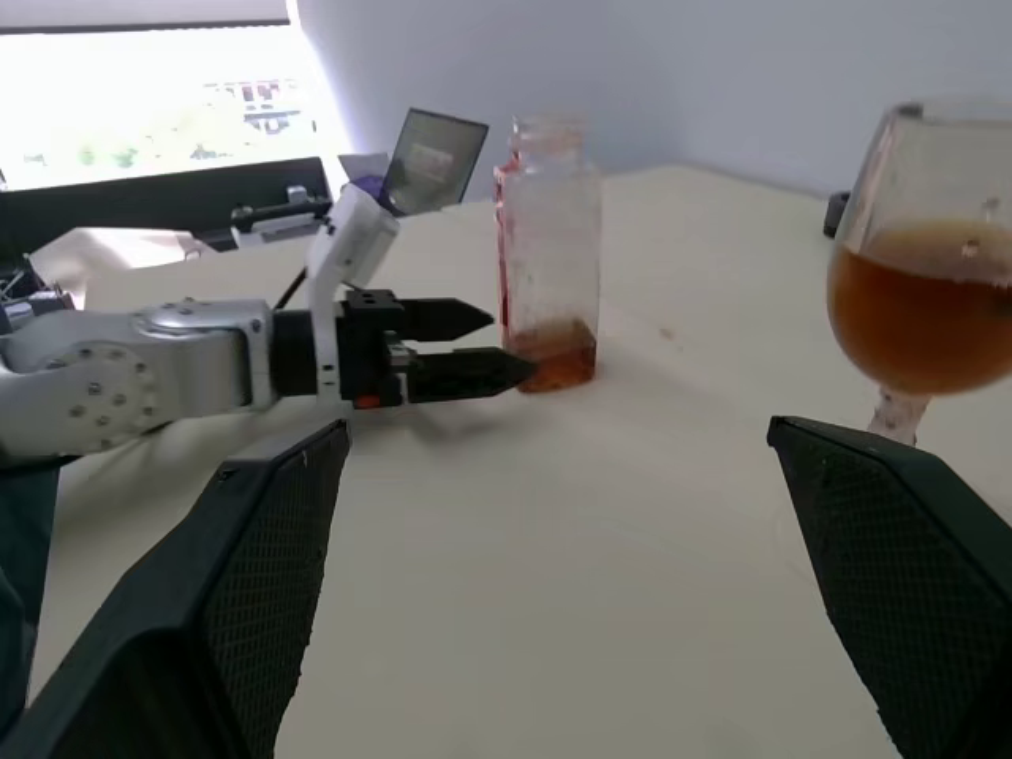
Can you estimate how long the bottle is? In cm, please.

16.3

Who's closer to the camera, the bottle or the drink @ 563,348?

bottle

